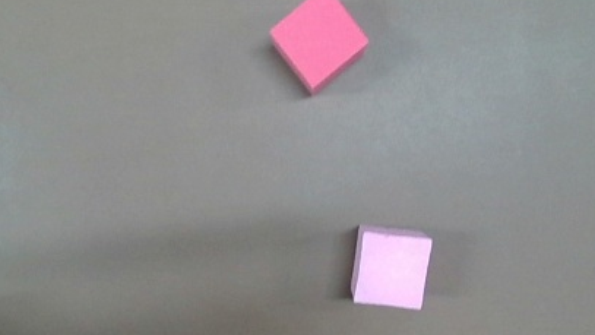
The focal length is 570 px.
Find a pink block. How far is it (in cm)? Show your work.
Location: (319, 37)
Edges: (289, 63), (349, 15)
Apparent span = sqrt((349 - 289)**2 + (63 - 15)**2) = 77 px
Real span ~ 6.3 cm
Depth = focal length * real span / apparent span = 570 * 6.3 / 77 = 46.6 cm
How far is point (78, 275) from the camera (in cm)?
56.0
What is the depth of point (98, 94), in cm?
53.1
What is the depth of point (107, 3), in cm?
51.8
